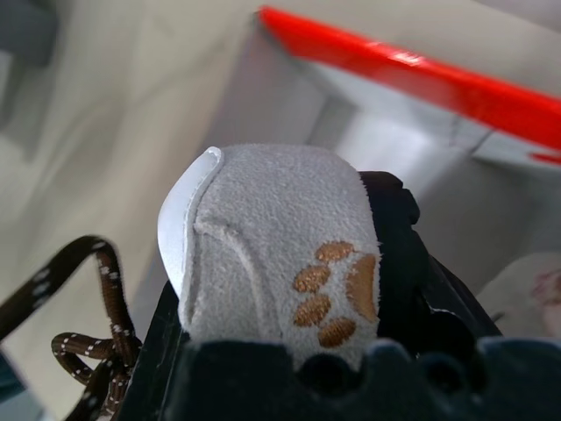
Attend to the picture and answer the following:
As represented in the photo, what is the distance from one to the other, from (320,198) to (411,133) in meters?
0.112

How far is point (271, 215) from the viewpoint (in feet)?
0.202

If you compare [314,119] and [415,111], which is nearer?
[415,111]

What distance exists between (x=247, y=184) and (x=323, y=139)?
4.66 inches

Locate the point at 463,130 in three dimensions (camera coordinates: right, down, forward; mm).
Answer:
(65, -28, 121)

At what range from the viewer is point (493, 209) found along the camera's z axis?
0.142 metres

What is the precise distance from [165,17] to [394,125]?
171mm

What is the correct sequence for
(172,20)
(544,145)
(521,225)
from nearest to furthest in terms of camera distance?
1. (544,145)
2. (521,225)
3. (172,20)

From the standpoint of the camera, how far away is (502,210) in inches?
5.52

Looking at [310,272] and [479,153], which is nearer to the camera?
[310,272]

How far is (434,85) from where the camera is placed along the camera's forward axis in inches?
3.60

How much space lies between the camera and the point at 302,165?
0.227ft

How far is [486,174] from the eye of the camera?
0.144 meters

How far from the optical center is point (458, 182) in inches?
5.85

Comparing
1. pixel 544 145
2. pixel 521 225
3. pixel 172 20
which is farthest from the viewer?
pixel 172 20

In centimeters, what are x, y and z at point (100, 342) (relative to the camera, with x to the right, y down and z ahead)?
(-6.6, 5.0, 12.9)

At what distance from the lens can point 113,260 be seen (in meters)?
0.106

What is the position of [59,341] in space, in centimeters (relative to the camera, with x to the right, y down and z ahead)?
(-8.9, 5.4, 14.0)

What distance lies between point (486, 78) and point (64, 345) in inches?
6.68

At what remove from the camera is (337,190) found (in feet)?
0.213

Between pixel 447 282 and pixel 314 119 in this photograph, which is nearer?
pixel 447 282

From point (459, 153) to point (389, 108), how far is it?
0.124 ft

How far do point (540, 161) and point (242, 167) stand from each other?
0.345 feet
